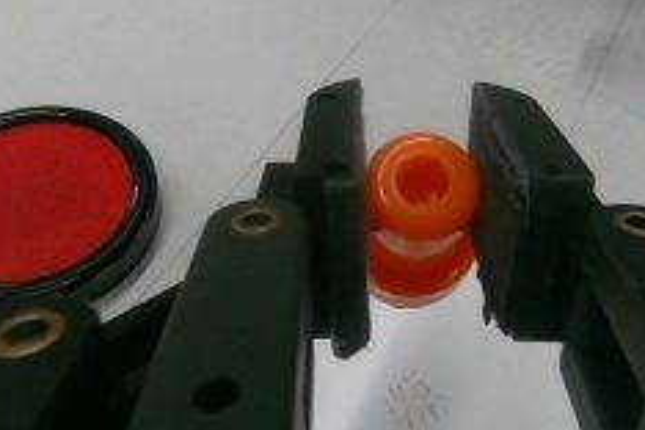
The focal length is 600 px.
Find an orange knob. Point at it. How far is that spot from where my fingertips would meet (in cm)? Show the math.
Where the fingertips would meet: pixel (401, 164), depth: about 10.8 cm
Orange knob: pixel (420, 172), depth: about 10.4 cm
Ahead = object depth - fingertip depth = 10.4 - 10.8 = -0.4 cm
Right of the fingertips: about 0.3 cm
Down from the fingertips: about 0.1 cm
Distance = sqrt(ahead^2 + right^2 + down^2) = sqrt((-0.4)^2 + 0.3^2 + 0.1^2) = 0.5 cm
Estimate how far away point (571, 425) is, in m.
0.170
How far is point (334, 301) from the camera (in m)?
0.087
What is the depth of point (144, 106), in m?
0.212
